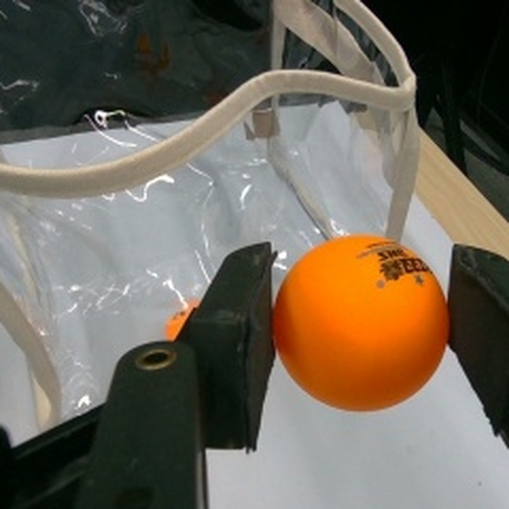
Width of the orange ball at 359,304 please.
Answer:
Approximately 33 millimetres.
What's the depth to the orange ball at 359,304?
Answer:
Approximately 78 millimetres.
